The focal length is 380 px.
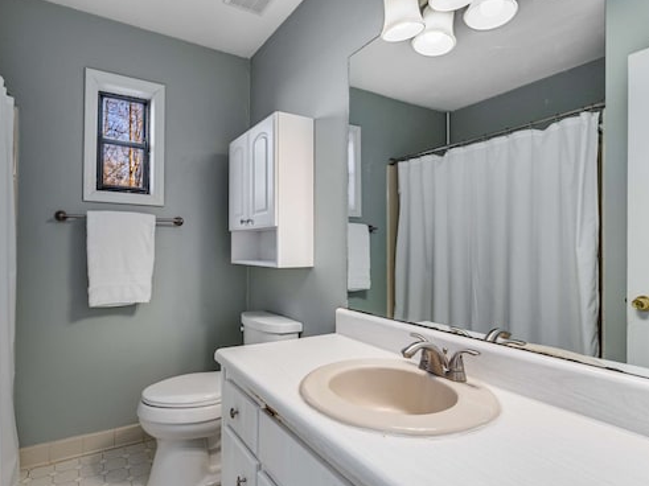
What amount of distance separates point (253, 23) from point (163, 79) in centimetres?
63

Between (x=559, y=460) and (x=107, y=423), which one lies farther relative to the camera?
(x=107, y=423)

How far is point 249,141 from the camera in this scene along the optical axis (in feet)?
6.63

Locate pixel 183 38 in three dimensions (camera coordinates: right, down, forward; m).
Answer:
(-0.88, -1.26, 2.31)

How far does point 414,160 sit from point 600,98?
555 mm

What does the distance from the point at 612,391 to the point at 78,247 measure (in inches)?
90.4

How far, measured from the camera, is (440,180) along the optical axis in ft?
4.27

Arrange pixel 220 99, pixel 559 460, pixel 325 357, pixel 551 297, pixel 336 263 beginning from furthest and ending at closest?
pixel 220 99 → pixel 336 263 → pixel 325 357 → pixel 551 297 → pixel 559 460

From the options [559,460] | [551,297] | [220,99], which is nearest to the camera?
[559,460]

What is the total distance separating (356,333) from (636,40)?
1.18 meters

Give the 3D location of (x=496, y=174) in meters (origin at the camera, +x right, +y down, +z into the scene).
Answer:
(0.49, -0.20, 1.14)

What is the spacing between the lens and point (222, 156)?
96.9 inches

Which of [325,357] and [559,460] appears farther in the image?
[325,357]

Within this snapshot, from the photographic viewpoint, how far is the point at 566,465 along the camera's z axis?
0.67 metres

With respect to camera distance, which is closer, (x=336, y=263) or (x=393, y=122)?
(x=393, y=122)

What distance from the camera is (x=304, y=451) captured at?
833 mm

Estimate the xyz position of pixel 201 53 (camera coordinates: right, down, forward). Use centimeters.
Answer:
(-79, -121, 239)

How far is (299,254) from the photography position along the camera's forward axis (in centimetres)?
187

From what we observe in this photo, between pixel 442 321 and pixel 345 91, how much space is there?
1063 millimetres

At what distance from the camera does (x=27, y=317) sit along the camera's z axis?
187cm

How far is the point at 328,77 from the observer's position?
6.00 ft

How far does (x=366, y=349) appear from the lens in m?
1.40

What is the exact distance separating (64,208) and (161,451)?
4.43 feet
